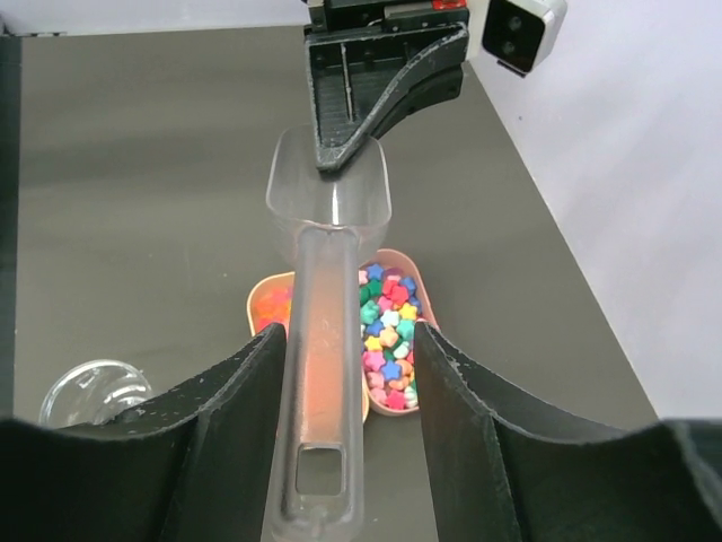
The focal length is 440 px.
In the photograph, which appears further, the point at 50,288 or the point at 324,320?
the point at 50,288

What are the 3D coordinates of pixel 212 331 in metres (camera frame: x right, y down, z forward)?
(-0.169, 0.065, 0.505)

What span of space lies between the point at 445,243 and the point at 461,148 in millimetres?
178

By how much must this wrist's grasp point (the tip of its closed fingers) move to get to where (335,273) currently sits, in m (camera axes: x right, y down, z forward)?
(-0.006, -0.021, 0.020)

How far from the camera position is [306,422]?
12.8cm

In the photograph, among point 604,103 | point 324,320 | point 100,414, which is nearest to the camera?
point 324,320

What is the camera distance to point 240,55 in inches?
27.64

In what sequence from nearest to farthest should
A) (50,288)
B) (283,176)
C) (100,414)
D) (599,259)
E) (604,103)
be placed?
1. (283,176)
2. (100,414)
3. (50,288)
4. (604,103)
5. (599,259)

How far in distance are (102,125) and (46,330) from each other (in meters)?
0.295

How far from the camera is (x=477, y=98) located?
0.744 metres

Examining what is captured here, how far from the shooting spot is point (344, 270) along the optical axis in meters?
0.171

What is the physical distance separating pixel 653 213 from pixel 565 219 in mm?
139

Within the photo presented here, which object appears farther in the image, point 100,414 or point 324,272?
point 100,414

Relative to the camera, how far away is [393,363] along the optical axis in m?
0.492

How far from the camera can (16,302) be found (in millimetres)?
485

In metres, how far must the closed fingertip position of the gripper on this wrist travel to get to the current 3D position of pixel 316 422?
0.032

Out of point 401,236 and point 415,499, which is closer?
point 415,499

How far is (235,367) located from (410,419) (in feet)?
1.400

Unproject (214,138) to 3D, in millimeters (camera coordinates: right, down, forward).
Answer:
(-207, -193, 623)

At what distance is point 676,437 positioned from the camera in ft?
0.111

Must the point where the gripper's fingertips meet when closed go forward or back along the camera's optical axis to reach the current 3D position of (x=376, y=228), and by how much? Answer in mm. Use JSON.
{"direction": "forward", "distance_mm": 49}

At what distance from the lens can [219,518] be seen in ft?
0.254

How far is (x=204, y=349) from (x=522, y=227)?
0.460 metres

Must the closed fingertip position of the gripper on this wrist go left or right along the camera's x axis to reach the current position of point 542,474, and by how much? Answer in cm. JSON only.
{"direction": "right", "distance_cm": 2.4}

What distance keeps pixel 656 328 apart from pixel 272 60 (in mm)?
670

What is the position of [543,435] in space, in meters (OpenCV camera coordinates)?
(0.027, 0.024, 0.064)

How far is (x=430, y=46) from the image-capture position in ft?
0.855
